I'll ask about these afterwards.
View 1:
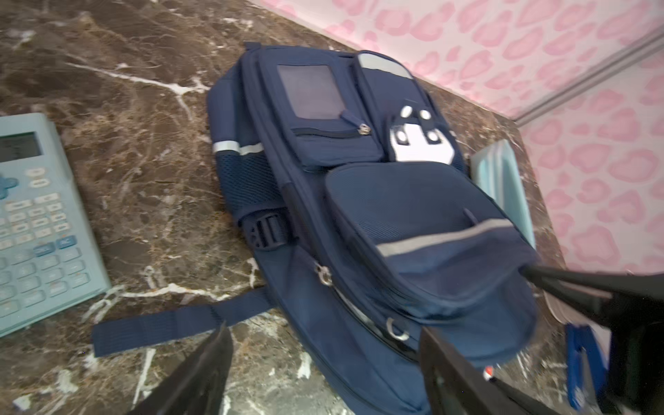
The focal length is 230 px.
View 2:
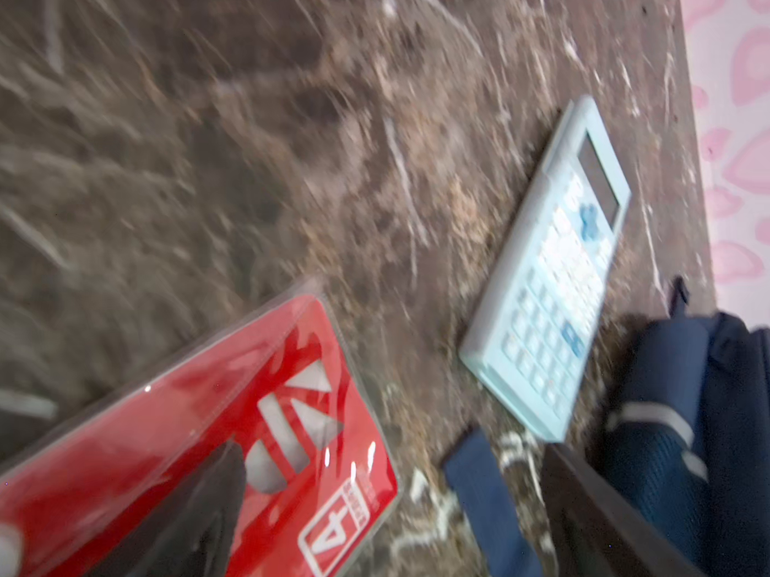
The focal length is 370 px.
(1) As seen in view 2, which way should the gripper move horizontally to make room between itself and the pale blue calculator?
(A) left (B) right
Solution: A
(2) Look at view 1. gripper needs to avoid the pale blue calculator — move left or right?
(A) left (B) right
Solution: B
